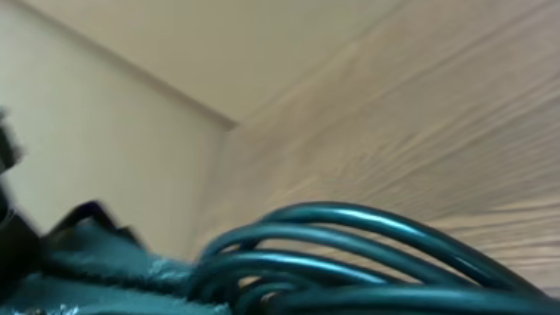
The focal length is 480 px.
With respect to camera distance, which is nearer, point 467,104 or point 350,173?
point 467,104

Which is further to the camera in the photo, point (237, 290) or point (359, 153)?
point (359, 153)

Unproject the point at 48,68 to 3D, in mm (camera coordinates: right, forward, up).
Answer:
(-511, 1011, 196)

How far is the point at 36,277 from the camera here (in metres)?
0.158

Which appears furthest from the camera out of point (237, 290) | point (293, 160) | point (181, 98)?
point (181, 98)

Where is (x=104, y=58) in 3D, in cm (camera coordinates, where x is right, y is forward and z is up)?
(-41.0, 108.3, 23.1)

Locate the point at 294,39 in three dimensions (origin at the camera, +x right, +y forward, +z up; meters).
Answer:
(0.024, 0.861, 0.211)

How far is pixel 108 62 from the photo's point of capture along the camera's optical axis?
108.7 centimetres

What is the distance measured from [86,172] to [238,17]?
465 mm

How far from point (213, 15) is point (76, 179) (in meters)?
0.450

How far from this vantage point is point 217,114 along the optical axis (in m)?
1.163

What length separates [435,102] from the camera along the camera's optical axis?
56.6cm

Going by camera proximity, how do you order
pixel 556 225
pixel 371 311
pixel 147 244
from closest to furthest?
pixel 371 311, pixel 556 225, pixel 147 244

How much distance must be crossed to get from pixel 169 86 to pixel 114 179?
0.824 ft

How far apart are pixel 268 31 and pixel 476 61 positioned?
1.361 feet

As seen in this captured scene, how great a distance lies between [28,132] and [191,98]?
1.188 feet

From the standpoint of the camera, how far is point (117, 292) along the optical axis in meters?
0.146

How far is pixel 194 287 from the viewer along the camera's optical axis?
13.8cm

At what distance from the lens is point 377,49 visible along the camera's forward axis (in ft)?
2.426

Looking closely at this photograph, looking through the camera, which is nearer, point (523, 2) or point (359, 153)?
point (523, 2)

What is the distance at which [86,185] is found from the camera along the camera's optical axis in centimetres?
98.7

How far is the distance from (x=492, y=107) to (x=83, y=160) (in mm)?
812

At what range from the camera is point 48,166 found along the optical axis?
3.133 ft
